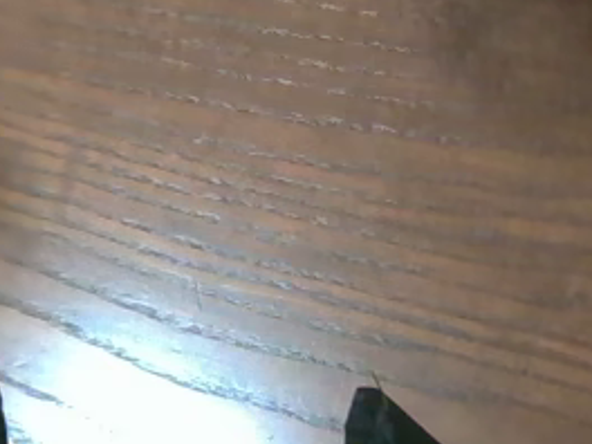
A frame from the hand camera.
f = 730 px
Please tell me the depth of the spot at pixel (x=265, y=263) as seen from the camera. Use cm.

21.5 centimeters

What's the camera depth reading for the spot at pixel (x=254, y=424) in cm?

22.0 centimeters

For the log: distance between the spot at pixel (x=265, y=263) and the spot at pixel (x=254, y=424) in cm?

4.8 centimeters

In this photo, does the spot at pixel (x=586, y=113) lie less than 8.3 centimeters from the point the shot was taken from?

no

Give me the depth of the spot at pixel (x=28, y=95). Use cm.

21.9 centimeters

